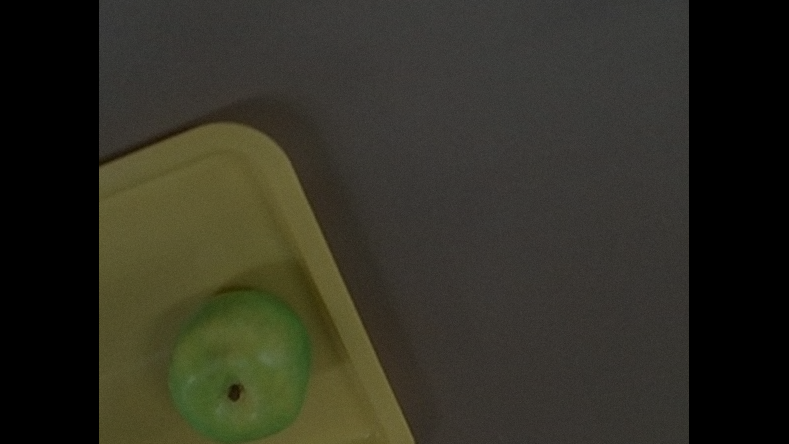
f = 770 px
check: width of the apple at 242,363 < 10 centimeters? yep
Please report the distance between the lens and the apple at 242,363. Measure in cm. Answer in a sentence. The estimated depth of the apple at 242,363 from the camera is 39.6 centimeters.
